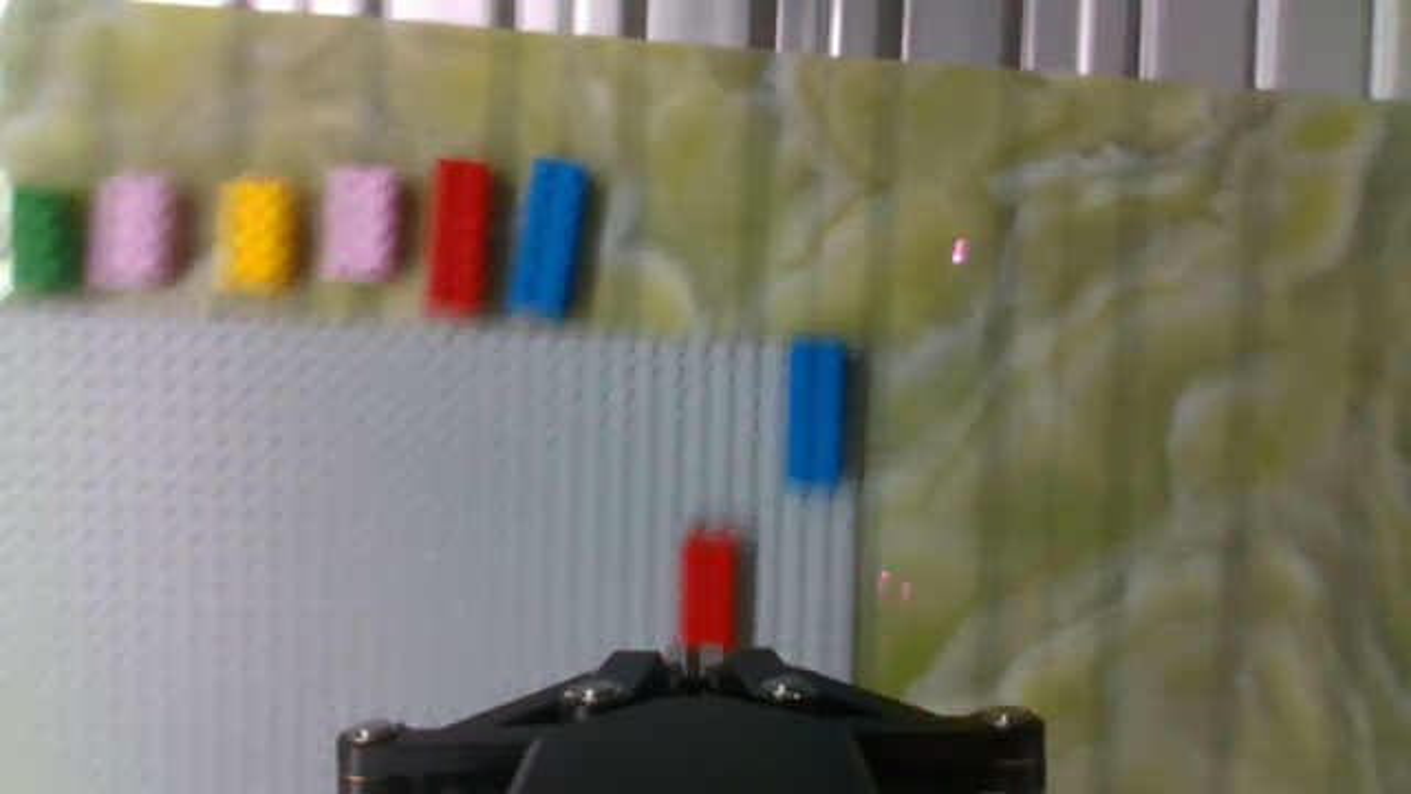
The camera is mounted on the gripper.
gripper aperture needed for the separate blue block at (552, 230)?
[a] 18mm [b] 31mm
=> a
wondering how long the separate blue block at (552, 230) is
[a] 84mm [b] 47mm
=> b
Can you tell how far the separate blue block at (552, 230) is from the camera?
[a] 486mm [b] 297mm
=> b
